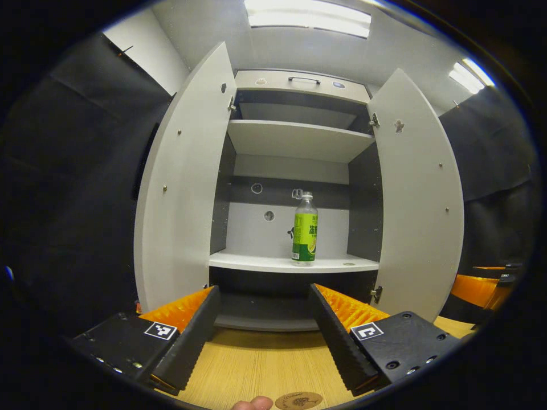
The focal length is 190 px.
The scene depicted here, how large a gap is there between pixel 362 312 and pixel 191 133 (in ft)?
1.081

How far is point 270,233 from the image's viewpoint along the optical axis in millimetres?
665

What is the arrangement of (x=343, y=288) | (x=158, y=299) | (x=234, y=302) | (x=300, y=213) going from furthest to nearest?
(x=343, y=288) > (x=234, y=302) > (x=300, y=213) > (x=158, y=299)

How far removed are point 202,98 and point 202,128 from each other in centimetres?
6.7

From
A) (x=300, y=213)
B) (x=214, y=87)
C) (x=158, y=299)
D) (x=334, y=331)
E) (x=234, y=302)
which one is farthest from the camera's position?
(x=234, y=302)

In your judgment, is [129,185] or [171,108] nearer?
[171,108]

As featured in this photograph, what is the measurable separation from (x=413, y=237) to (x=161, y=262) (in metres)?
0.460

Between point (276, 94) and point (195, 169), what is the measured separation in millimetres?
453

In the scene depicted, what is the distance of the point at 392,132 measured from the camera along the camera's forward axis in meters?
0.381

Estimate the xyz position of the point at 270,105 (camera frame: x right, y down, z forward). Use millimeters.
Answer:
(-8, -419, 584)

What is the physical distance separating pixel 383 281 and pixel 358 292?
5.84 inches

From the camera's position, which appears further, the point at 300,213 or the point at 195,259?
the point at 300,213

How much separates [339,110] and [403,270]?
2.038ft

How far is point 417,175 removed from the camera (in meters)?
0.303

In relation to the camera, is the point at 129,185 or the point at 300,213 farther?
the point at 129,185

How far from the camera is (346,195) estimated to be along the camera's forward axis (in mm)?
689

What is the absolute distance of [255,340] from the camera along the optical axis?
426 mm

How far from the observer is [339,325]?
80 millimetres

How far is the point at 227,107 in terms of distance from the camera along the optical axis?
432 mm

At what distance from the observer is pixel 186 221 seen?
267 millimetres

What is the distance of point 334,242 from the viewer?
671mm

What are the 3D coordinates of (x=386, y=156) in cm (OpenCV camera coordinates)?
(31.8, -15.4, 42.7)

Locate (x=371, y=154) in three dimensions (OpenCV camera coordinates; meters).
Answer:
(0.324, -0.190, 0.521)
